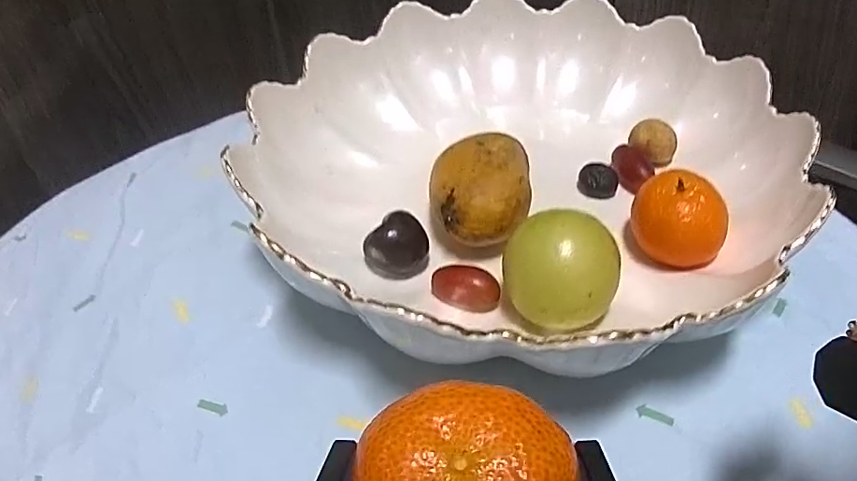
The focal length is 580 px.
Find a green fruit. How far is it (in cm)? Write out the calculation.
Pixel: (562, 261)
Edges: (503, 270), (620, 270)
Size in the image = 620 - 503 = 117 px
Real size: about 4.6 cm
Depth = focal length * real size / size in the image = 580 * 4.6 / 117 = 22.8 cm
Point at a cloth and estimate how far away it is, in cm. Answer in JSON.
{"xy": [115, 392], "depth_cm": 23.4}
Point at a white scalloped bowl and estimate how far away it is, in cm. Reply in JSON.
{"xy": [343, 148], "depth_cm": 31.2}
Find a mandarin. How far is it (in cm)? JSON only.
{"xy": [463, 473], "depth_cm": 9.4}
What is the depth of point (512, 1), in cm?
34.0
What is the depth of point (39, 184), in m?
0.388
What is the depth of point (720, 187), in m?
0.281
